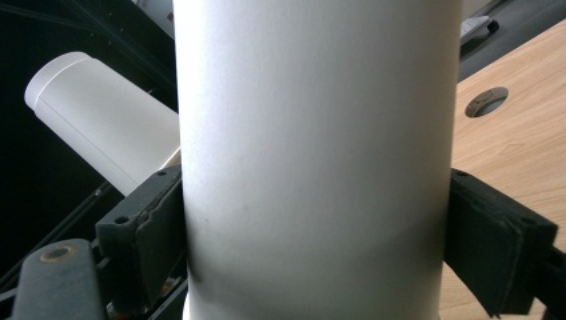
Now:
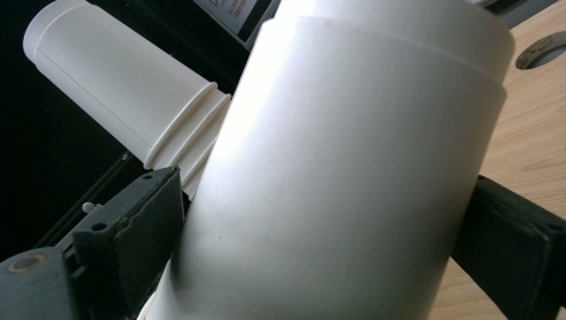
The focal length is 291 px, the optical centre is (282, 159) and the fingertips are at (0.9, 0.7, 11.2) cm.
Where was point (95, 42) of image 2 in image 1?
[95, 92]
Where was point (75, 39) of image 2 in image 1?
[76, 90]
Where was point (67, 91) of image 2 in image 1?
[62, 135]
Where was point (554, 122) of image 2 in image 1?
[497, 163]
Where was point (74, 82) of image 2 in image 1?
[71, 127]
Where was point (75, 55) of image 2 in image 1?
[75, 104]
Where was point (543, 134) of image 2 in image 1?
[490, 174]
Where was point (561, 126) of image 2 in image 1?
[503, 167]
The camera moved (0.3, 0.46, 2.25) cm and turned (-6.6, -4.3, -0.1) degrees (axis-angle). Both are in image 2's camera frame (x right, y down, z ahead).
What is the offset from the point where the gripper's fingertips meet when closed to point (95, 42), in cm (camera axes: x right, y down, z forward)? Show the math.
In image 1: (95, 92)
Lens distortion: small
With the camera's turn undone = (95, 92) rotated by (6.6, 4.3, 0.1) degrees = (119, 59)
Disparity in x = 119 − 95 = 24 px
Pixels from centre = 119 − 282 = -163 px
Depth = (focal length × move right − pixels from centre × move ahead) / disparity = (291 × 0.3 − (-163) × 2.25) / 24 = (87.3 − (-366.75)) / 24 = 454.05 / 24 = 18.9 cm
Right of the camera ≈ -12.3 cm
Down from the camera ≈ -7.7 cm
From the fingertips = (right, down, depth) − fingertips = (-12.3, -7.7, 18.9) − (0.9, 0.7, 11.2) = (-13.2, -8.4, 7.7) cm
Would the fingertips close on that exact spot? no
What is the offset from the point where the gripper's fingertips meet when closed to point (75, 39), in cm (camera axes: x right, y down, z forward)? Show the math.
In image 1: (76, 90)
Lens distortion: small
With the camera's turn undone = (76, 90) rotated by (6.6, 4.3, 0.1) degrees = (101, 57)
Disparity in x = 101 − 75 = 26 px
Pixels from centre = 101 − 282 = -181 px
Depth = (focal length × move right − pixels from centre × move ahead) / disparity = (291 × 0.3 − (-181) × 2.25) / 26 = (87.3 − (-407.25)) / 26 = 494.55 / 26 = 19.0 cm
Right of the camera ≈ -13.7 cm
Down from the camera ≈ -8.0 cm
From the fingertips = (right, down, depth) − fingertips = (-13.7, -8.0, 19.0) − (0.9, 0.7, 11.2) = (-14.6, -8.7, 7.8) cm
Would the fingertips close on that exact spot? no
